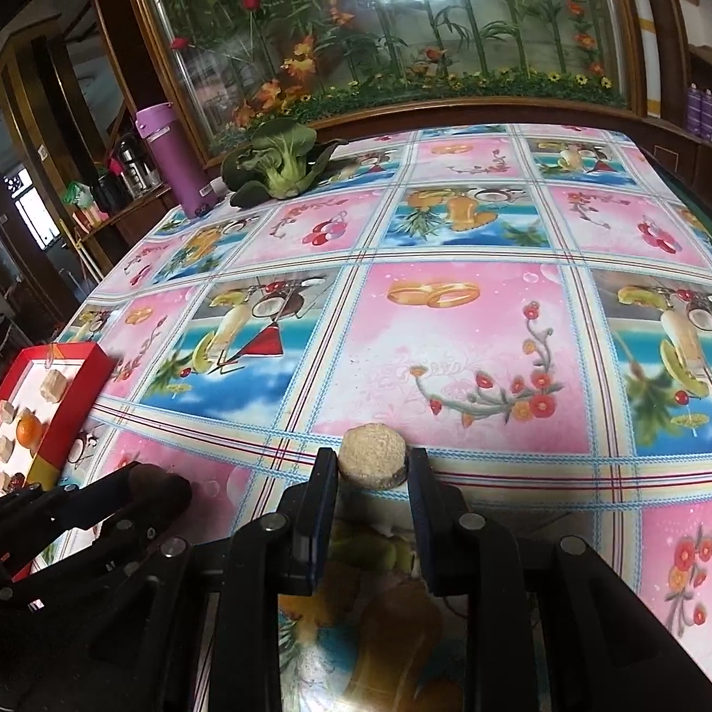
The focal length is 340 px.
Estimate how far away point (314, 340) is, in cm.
18.5
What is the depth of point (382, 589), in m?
0.098
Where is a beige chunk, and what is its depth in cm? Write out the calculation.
Pixel: (373, 458)
Endpoints: (338, 455), (406, 458)
Size in pixels = sqrt((406 - 338)^2 + (458 - 455)^2) = 68 px
Real size ≈ 2.4 cm
Distance = focal length * real size / size in pixels = 340 * 2.4 / 68 = 12.0 cm
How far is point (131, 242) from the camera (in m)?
1.309
